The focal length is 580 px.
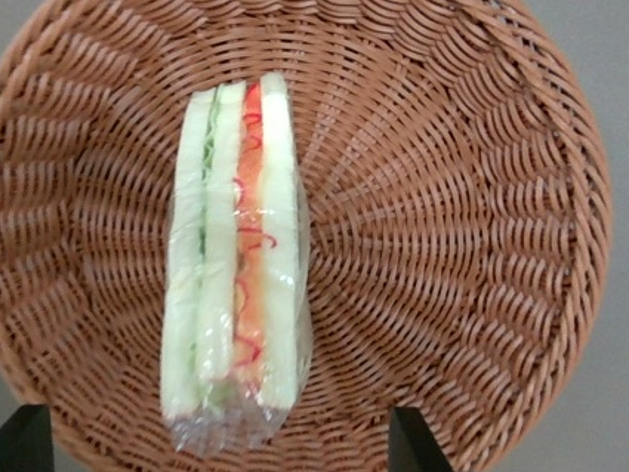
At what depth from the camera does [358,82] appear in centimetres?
28.2

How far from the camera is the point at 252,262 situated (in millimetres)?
214

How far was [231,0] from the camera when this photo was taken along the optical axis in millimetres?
265

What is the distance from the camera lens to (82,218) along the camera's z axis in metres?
0.30

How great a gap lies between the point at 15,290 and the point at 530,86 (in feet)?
0.83

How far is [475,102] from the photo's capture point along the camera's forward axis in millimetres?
276

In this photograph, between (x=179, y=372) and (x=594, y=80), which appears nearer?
(x=179, y=372)

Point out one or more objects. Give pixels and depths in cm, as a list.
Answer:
- sandwich (234,265): 21.3 cm

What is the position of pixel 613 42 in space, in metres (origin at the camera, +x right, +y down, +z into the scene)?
(0.147, -0.096, 0.293)

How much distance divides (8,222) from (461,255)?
22.6 cm

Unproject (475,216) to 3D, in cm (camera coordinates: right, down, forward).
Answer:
(8.2, -1.0, 30.0)

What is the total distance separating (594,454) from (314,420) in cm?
16.7

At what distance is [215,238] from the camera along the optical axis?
0.716 ft

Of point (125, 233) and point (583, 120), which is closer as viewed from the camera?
point (583, 120)

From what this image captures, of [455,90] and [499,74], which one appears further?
[455,90]

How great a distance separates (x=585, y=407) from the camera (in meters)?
0.34

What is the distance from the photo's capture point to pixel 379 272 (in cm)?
30.4

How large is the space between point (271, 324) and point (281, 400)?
2.6 cm
